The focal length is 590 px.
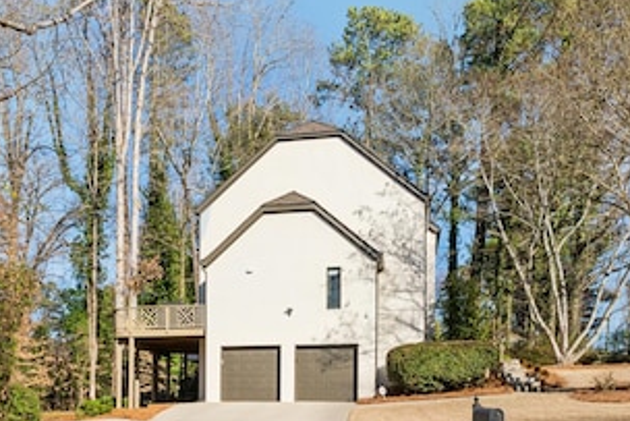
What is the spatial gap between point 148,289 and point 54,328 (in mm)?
3789

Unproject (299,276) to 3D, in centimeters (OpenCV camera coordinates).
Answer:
(-50, 208, 1793)

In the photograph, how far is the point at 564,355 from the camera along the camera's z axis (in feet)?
66.0

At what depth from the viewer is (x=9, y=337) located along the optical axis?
617cm

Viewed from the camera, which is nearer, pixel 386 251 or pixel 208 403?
pixel 208 403

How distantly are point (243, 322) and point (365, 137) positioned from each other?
1402 centimetres

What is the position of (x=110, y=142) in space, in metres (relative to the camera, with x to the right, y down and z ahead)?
(-8.00, -2.56, 23.31)

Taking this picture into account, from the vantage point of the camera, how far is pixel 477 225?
27799 mm

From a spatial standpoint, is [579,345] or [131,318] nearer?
[131,318]

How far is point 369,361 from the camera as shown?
17101 mm

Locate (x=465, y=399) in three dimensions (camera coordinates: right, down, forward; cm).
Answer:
(363, 460, 1404)

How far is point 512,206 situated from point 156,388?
16259 mm

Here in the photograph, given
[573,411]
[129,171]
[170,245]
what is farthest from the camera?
[170,245]

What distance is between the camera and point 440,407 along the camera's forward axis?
1265 centimetres

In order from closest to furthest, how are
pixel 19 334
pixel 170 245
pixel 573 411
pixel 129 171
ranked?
pixel 19 334
pixel 573 411
pixel 129 171
pixel 170 245

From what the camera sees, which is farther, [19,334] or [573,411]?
[573,411]

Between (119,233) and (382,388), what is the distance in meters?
9.55

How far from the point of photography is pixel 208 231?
67.5 feet

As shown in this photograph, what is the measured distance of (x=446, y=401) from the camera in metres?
13.8

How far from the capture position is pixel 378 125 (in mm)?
28350

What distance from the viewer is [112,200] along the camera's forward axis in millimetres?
23310

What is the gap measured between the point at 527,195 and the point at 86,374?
17342mm

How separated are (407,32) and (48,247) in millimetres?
18987
